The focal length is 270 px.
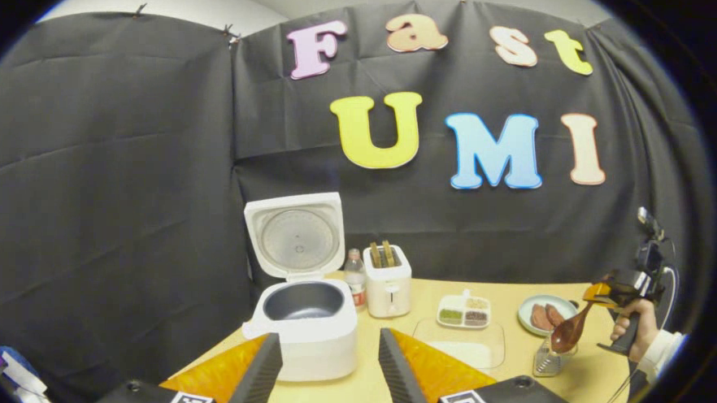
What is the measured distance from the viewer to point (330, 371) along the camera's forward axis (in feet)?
1.456

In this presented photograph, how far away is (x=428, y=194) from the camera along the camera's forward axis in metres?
0.992

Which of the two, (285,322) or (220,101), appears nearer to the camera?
(285,322)

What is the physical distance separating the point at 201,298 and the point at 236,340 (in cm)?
47.6

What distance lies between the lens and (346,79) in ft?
3.314

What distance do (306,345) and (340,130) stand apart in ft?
2.960

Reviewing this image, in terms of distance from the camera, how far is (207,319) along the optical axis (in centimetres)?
92.7

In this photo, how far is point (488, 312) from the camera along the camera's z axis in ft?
2.177

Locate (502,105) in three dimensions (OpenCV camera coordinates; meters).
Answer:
(0.567, -0.433, 0.830)

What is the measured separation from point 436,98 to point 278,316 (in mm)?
1023

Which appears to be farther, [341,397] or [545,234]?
[545,234]

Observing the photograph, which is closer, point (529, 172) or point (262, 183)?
point (529, 172)

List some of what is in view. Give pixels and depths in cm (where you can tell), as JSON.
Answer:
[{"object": "white toaster", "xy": [385, 291], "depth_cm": 71.5}, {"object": "clear rice tray", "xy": [462, 342]}, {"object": "white rice cooker", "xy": [305, 325], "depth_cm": 45.5}, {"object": "small wire chopstick holder", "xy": [546, 363]}]

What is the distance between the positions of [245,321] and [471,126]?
4.841 feet

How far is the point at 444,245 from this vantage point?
1.006m

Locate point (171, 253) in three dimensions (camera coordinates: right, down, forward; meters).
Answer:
(-0.751, 0.223, 0.831)

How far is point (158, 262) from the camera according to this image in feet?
2.510

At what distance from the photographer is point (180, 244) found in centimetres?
87.2
